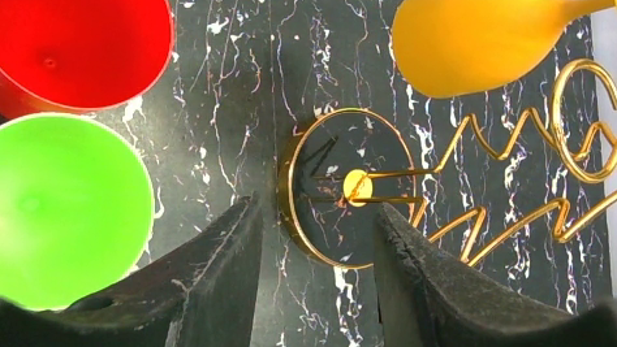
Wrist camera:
> you're the gripper. is the red cup @ 74,26 less than 22 in from your fingertips?
yes
> Relative to the TCP, is the disc @ 352,141 off to the right?
yes
> Align with the green cup @ 48,209: left or right?
left
> Teleop check — nudging the hand 15 in forward, would it still be short of the disc @ 352,141?
no
